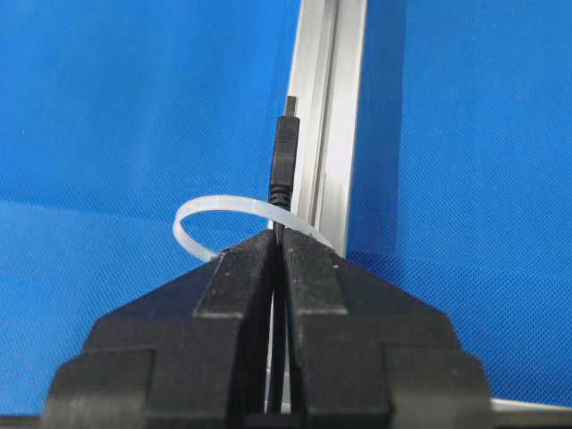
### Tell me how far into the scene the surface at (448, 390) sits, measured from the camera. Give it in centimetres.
It's 6.8 cm away.

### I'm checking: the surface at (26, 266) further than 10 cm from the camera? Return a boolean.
True

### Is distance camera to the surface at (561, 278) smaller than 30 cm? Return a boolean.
True

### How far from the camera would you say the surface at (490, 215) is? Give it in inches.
It's about 9.7 in away.

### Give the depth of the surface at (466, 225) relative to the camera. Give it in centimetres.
It's roughly 24.4 cm from the lens.

